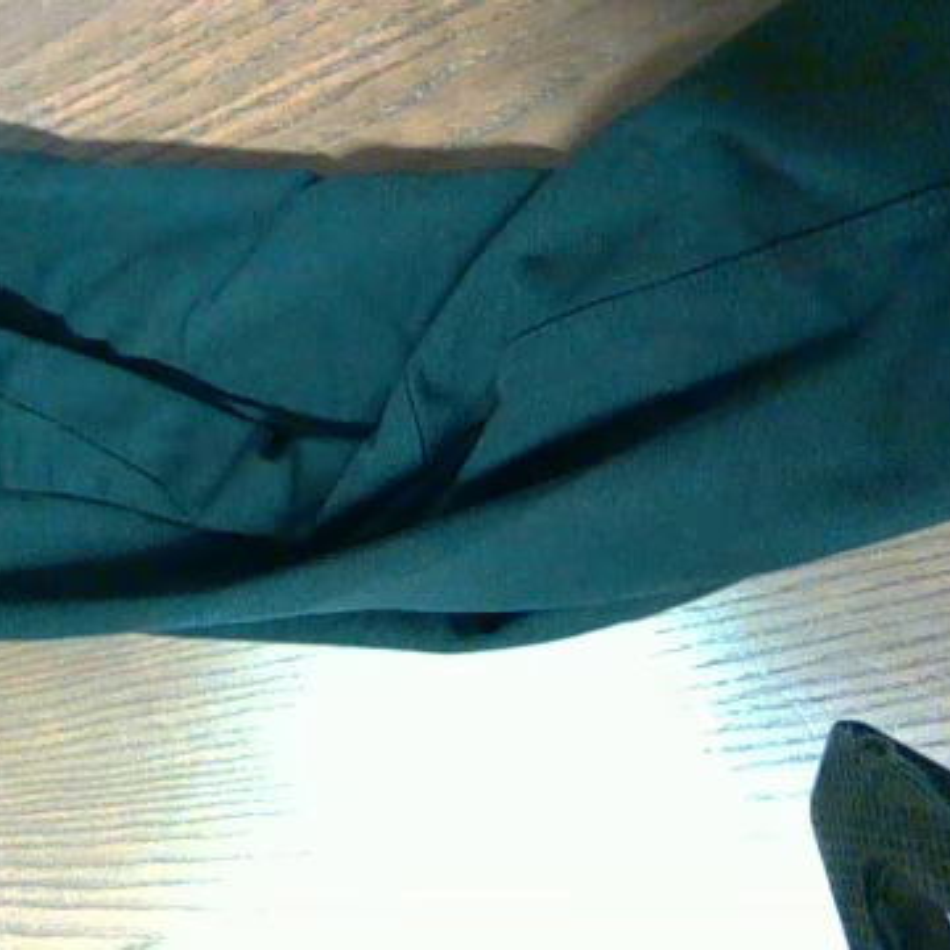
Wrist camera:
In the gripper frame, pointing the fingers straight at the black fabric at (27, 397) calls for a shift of 12.3 cm to the left and 2.4 cm down.
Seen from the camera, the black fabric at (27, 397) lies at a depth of 28.4 cm.
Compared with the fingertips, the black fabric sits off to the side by 12.3 cm to the left.
